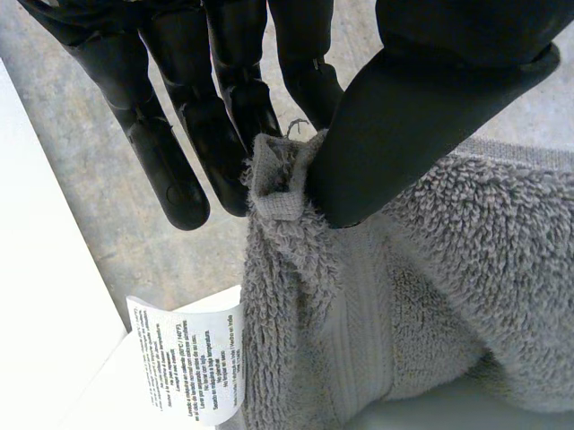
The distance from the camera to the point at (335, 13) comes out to 62.1 cm.
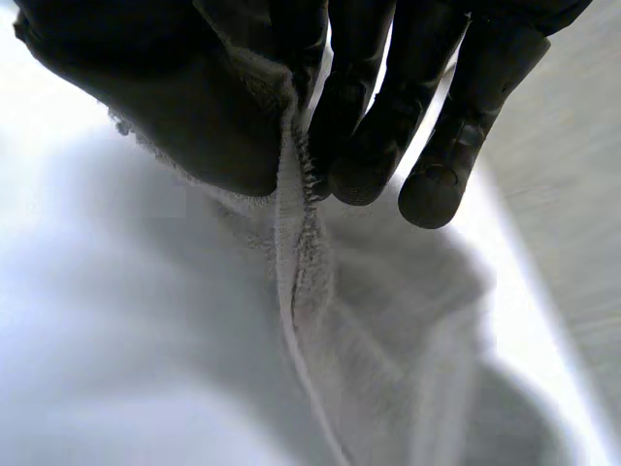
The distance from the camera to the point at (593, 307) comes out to 52.5 cm.
